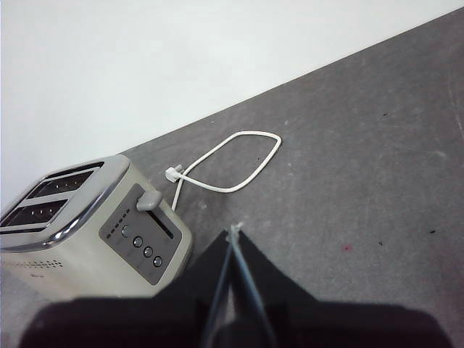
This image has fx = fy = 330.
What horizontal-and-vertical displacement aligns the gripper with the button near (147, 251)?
0.111 m to the left, then 0.166 m down
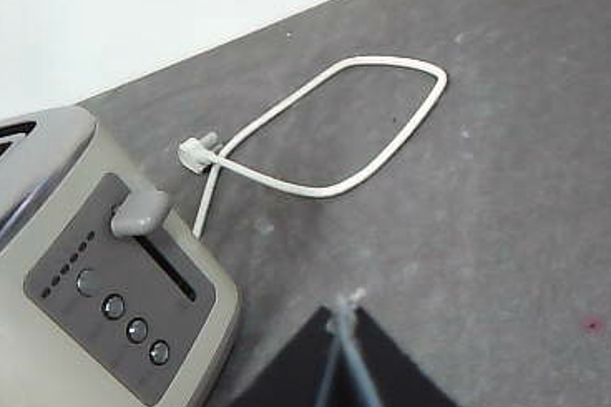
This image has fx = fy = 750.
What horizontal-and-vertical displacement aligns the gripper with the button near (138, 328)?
0.116 m to the left, then 0.151 m down
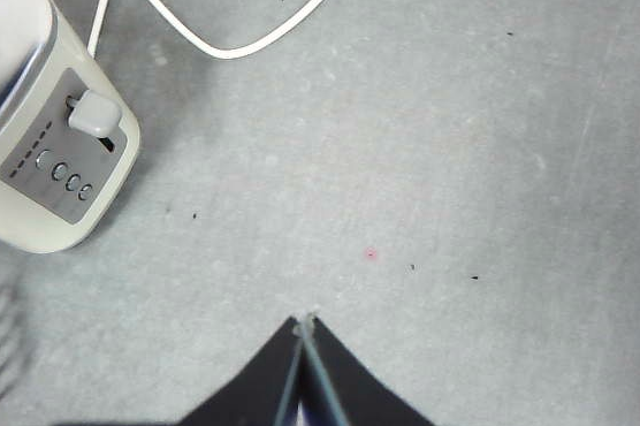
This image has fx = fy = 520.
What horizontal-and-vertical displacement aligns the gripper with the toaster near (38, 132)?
0.166 m to the left, then 0.010 m up
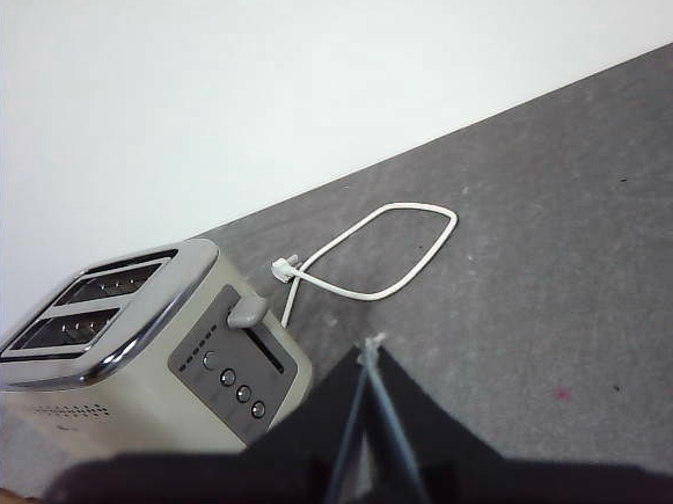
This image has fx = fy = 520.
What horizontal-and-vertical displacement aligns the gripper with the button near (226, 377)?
0.113 m to the left, then 0.159 m down
